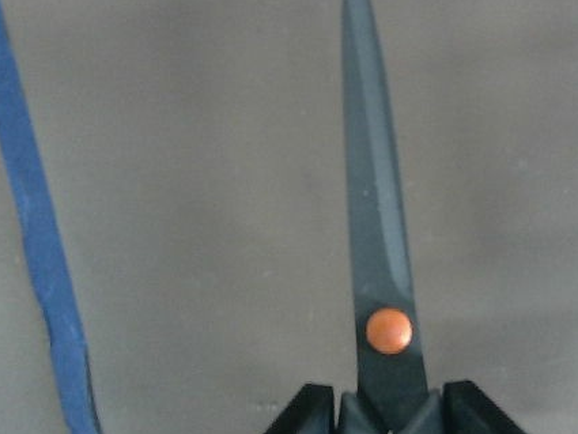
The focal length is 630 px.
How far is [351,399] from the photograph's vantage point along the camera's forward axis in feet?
0.464

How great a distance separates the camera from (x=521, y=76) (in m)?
0.168

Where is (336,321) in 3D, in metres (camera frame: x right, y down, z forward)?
(0.013, 0.029, 0.175)

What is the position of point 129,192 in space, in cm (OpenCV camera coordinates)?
(-4.3, -0.7, 17.7)

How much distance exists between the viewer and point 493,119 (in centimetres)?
16.9

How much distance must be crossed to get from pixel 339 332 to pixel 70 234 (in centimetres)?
7.9

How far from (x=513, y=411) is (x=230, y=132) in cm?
11.2

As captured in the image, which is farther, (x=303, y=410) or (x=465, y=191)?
(x=465, y=191)

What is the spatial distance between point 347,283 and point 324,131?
0.043 m

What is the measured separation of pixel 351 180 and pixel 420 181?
33 mm

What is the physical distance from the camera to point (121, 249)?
17.8 centimetres

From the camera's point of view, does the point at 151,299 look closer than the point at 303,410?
No

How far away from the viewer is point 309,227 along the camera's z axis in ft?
0.573

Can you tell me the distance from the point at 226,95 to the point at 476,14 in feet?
0.233

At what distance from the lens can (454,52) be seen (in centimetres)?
16.8

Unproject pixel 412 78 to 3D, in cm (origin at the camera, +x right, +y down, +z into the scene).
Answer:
(3.4, -3.8, 17.0)

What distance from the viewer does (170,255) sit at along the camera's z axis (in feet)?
0.582

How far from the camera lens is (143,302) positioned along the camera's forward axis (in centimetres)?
17.9

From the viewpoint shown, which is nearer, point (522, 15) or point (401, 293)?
point (401, 293)

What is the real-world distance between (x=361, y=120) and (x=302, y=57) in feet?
0.111

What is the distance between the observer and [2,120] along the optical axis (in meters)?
0.179
